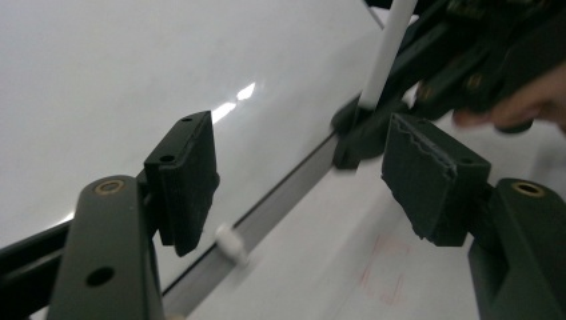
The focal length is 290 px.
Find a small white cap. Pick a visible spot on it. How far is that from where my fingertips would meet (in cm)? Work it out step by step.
Where the fingertips would meet: at (295, 147), depth: about 10.8 cm
Small white cap: at (230, 242), depth: about 19.6 cm
Ahead = object depth - fingertip depth = 19.6 - 10.8 = 8.8 cm
Right of the fingertips: about -4.0 cm
Down from the fingertips: about 6.0 cm
Straight-line distance = sqrt(ahead^2 + right^2 + down^2) = sqrt(8.8^2 + (-4.0)^2 + 6.0^2) = 11.4 cm
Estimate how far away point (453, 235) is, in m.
0.083
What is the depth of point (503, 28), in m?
0.139
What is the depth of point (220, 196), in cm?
20.6
